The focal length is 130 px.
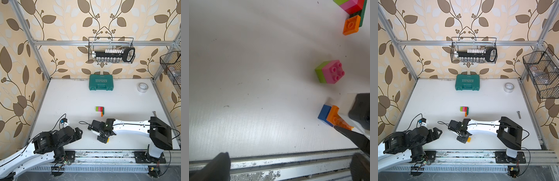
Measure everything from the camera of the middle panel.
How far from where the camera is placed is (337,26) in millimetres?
271

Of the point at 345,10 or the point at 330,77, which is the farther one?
the point at 345,10

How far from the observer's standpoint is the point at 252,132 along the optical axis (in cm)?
21.5

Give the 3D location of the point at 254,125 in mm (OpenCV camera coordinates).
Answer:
(-39, 52, 215)

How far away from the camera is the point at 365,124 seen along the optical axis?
0.14m

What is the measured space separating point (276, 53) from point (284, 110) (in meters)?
0.10

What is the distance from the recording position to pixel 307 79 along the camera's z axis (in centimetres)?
25.0

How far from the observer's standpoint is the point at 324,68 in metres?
0.23

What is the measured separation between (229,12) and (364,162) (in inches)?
8.56

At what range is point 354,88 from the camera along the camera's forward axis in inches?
12.26

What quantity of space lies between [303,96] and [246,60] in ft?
0.40

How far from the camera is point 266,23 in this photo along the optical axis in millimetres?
208

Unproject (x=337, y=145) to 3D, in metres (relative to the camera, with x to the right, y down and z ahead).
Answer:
(0.137, 0.122, 0.302)

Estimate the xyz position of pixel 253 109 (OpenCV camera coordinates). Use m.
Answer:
(-0.040, 0.028, 0.212)

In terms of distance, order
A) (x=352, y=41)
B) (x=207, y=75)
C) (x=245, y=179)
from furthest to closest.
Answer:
(x=352, y=41)
(x=245, y=179)
(x=207, y=75)

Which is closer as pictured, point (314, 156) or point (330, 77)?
point (330, 77)

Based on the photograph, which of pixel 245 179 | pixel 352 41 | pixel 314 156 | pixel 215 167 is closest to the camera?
pixel 215 167

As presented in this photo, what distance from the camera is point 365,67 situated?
12.73 inches

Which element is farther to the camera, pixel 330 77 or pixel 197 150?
pixel 330 77

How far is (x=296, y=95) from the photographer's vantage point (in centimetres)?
24.3

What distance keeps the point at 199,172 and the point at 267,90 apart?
5.91 inches

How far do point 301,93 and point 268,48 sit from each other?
9.8 cm

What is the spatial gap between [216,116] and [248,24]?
0.437ft
